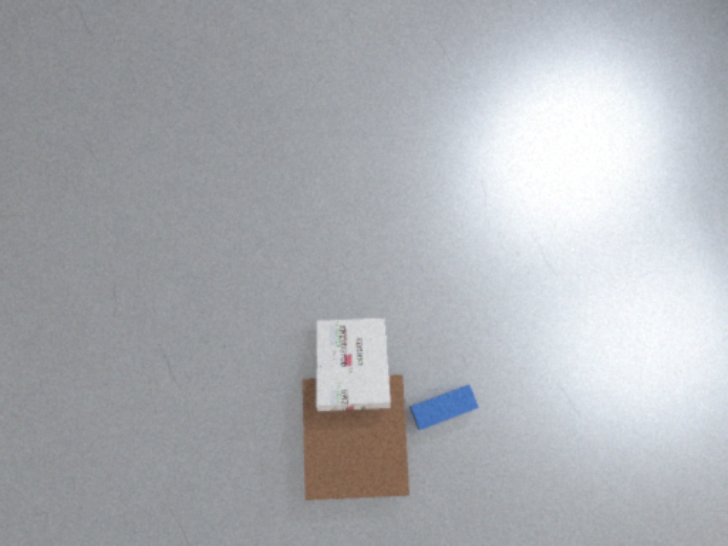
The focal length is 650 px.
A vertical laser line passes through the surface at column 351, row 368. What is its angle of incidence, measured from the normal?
24 degrees
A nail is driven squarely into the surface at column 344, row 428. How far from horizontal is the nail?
90 degrees
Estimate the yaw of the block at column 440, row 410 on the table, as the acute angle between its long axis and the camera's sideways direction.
20 degrees
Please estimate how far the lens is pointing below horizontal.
78 degrees
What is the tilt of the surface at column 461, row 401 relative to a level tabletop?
0 degrees
